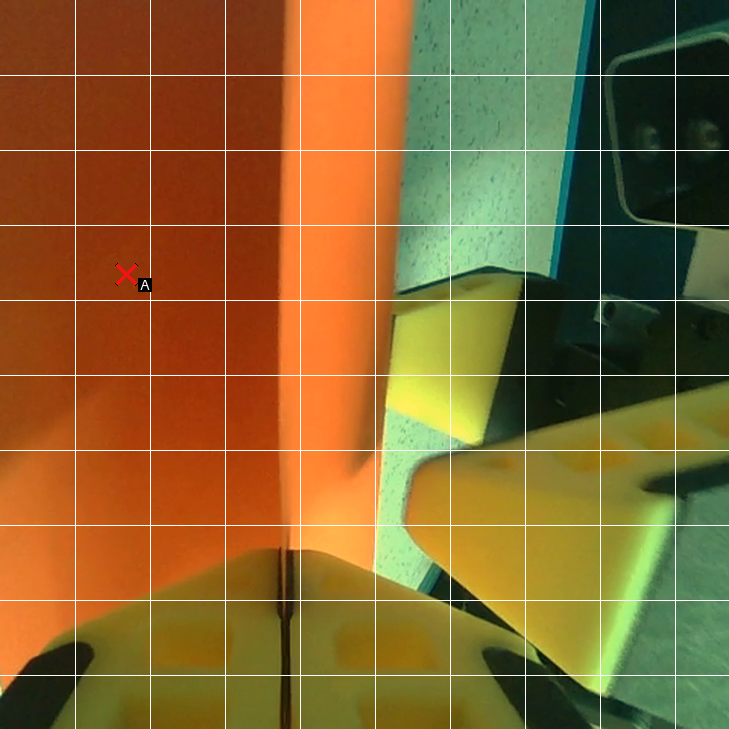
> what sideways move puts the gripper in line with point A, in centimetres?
The lateral move that lines the hand up with point A is 2.1 cm to the left.
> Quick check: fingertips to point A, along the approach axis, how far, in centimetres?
Along the tool axis, point A sits beyond the tool tip by 0.6 cm.
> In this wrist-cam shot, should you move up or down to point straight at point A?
To face point A head-on, the arm should shift in its camera frame up.
